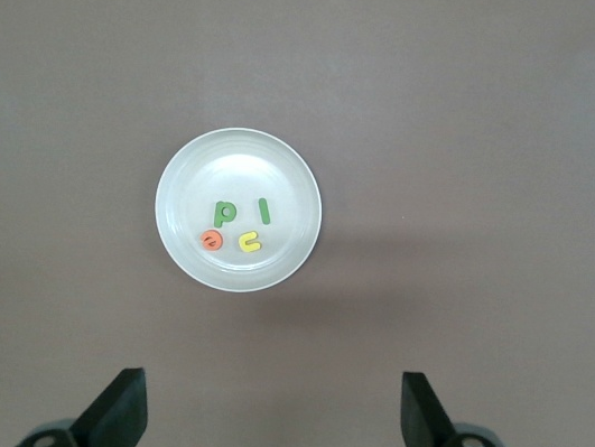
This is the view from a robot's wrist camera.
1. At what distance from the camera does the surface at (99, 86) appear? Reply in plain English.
0.526 m from the camera.
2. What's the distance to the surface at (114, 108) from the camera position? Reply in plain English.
Somewhere near 0.530 m.
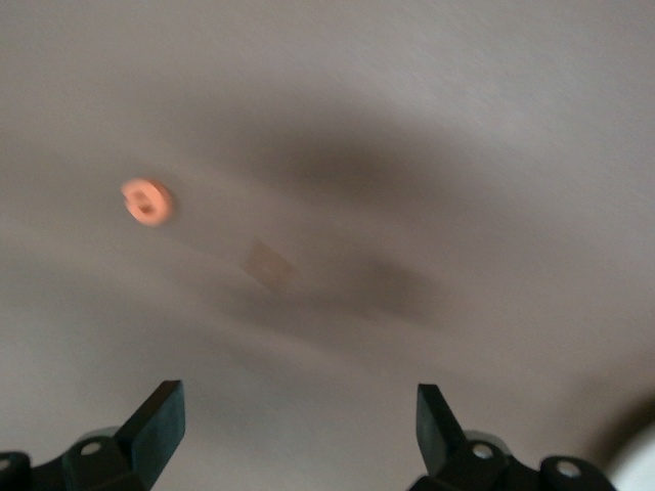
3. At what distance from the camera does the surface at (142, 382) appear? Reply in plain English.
0.292 m from the camera.
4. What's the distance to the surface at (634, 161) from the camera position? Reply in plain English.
Somewhere near 0.191 m.
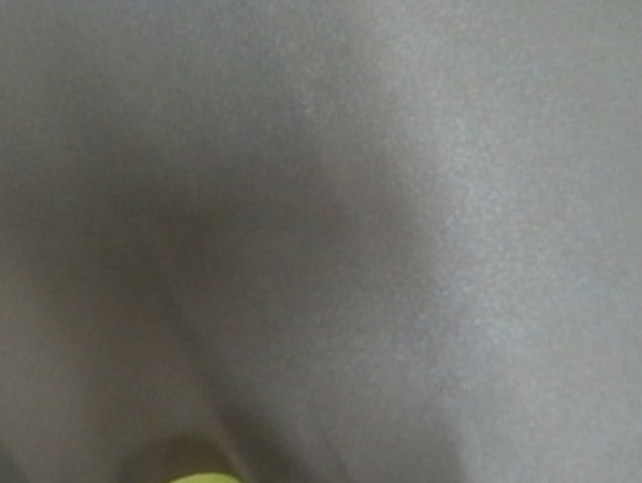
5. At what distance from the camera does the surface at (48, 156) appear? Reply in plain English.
0.147 m from the camera.
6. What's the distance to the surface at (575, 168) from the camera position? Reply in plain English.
Somewhere near 0.153 m.
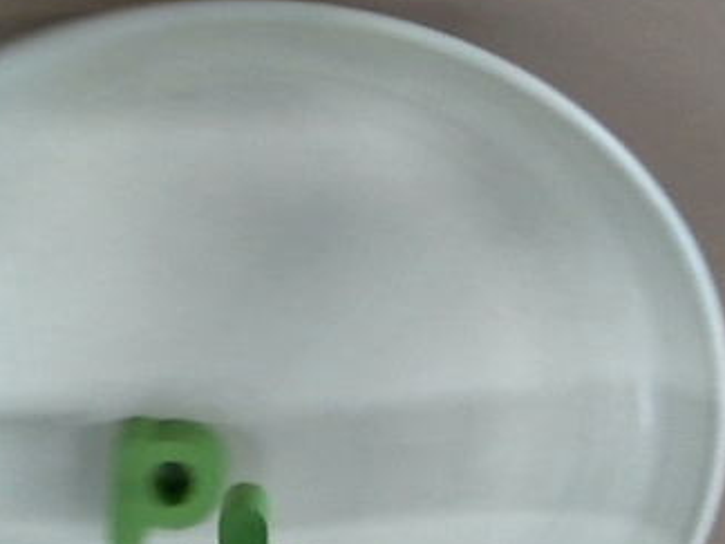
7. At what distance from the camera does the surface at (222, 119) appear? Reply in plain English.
0.161 m from the camera.
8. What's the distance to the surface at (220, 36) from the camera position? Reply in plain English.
Somewhere near 0.145 m.
